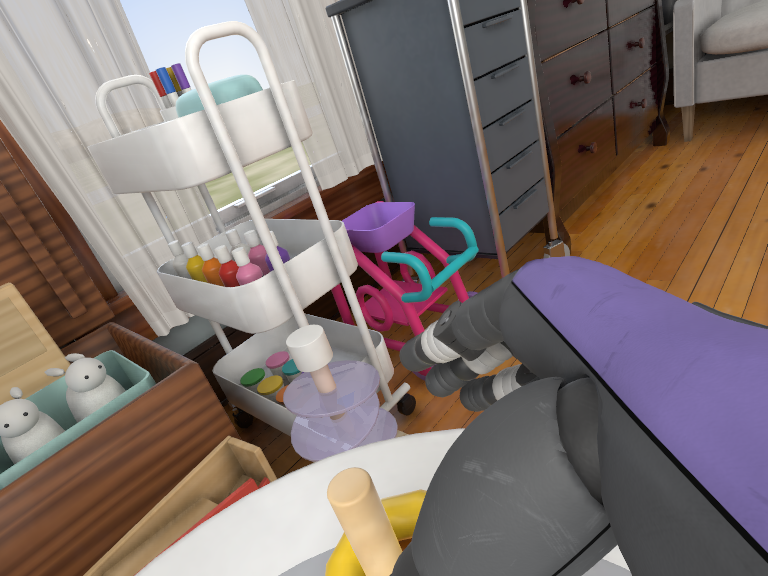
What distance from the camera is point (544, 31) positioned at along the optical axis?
1309mm

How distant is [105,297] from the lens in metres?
1.092

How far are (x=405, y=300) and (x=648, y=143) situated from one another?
1.825 metres

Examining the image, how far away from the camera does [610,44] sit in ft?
5.414

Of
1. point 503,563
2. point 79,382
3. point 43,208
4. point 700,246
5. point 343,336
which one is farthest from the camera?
point 700,246

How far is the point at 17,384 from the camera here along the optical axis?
2.658 ft

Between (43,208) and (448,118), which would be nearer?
(43,208)

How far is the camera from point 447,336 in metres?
0.163

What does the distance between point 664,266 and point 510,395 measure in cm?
146.1

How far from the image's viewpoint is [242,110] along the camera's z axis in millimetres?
724

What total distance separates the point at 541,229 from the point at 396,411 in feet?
2.575

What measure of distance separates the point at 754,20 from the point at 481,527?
2425mm

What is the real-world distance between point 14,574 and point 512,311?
770 mm

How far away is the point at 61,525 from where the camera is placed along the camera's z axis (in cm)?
62.3

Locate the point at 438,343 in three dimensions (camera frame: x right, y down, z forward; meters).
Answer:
(0.020, 0.020, 0.172)

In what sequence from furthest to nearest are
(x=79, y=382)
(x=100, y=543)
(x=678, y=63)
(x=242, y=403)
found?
(x=678, y=63) → (x=242, y=403) → (x=79, y=382) → (x=100, y=543)

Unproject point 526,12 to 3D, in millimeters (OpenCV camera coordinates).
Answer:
(347, -671, 1157)

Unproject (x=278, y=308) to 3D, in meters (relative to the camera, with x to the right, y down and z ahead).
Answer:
(-0.180, 0.035, 0.812)

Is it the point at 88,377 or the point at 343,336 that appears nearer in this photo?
the point at 88,377

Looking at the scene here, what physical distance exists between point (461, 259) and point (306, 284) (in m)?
0.420

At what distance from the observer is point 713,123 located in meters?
2.256

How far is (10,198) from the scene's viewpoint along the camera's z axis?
0.863 metres
